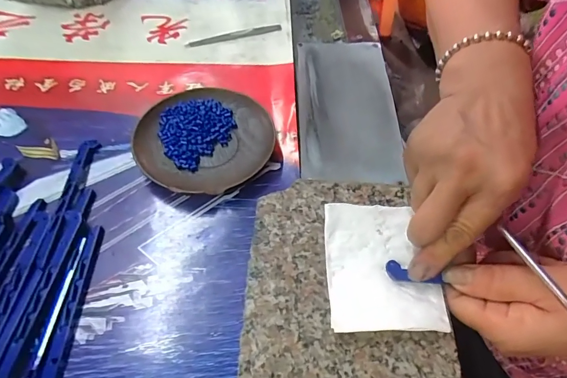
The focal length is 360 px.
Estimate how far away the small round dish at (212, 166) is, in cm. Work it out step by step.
Opposite edges: (131, 142), (276, 142)
Real size ≈ 12.5 cm
Apparent size = 276 - 131 = 145 px
Depth = focal length * real size / apparent size = 360 * 12.5 / 145 = 31.0 cm
